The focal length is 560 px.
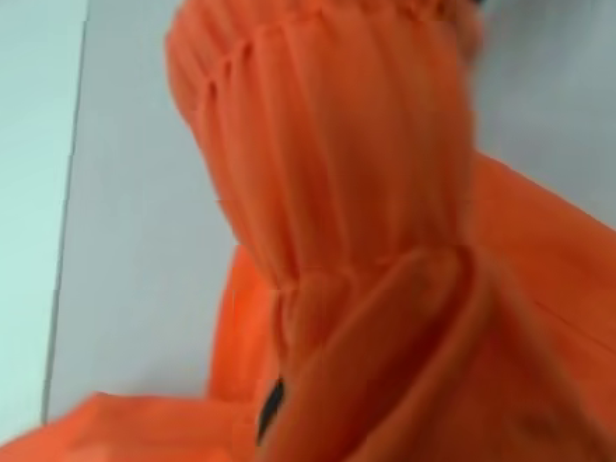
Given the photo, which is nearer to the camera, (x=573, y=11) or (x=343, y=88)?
(x=343, y=88)

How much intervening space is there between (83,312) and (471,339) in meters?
0.31

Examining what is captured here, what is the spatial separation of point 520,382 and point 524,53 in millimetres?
269

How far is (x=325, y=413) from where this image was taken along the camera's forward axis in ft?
0.30

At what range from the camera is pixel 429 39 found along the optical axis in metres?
0.13

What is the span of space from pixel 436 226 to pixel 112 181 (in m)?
0.33

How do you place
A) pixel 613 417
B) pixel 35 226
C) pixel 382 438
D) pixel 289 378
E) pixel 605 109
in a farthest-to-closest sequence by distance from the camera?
pixel 35 226 → pixel 605 109 → pixel 613 417 → pixel 289 378 → pixel 382 438

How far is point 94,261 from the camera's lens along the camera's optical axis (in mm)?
370

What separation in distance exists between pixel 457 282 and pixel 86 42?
511 mm

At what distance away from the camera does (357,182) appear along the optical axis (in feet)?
0.38

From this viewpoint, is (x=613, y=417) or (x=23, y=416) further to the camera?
(x=23, y=416)

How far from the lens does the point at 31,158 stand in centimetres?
46.1

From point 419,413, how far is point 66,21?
591 millimetres

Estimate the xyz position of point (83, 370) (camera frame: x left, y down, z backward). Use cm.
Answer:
(13.2, 8.2, -32.3)

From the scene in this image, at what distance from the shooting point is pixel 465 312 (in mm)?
100

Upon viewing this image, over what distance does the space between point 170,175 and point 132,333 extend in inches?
4.51

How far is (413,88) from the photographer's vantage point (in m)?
0.12

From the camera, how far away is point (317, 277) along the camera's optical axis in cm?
11.5

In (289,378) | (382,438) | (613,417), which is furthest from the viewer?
(613,417)

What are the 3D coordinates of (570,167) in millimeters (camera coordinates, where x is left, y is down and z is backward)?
(-128, -31, -269)

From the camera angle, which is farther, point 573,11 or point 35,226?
point 35,226

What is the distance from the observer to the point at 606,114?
27.5 cm

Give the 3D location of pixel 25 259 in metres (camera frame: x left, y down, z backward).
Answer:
(0.202, 0.021, -0.400)
